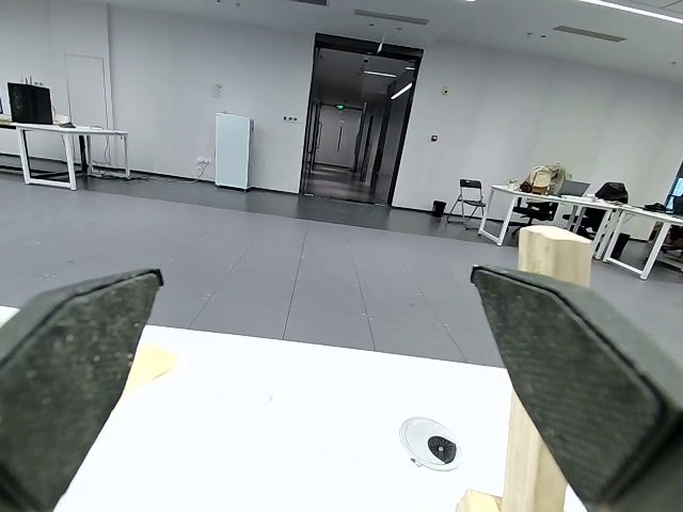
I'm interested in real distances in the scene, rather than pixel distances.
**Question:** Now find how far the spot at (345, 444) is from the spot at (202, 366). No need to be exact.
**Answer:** 0.19 meters

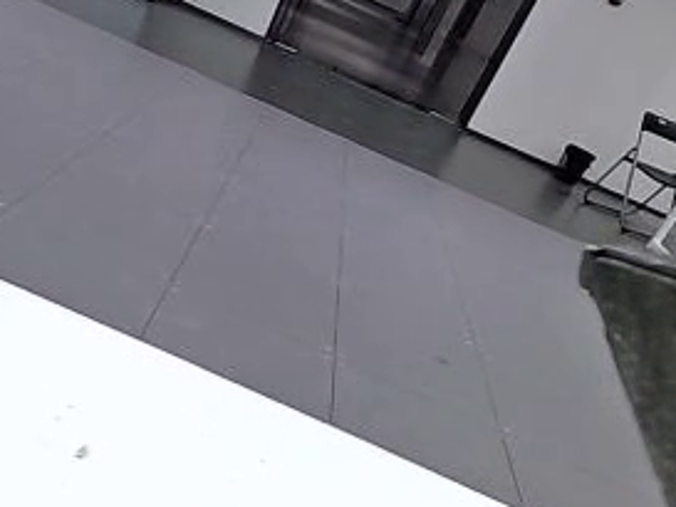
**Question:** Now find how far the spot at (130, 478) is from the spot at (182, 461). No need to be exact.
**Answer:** 0.03 meters

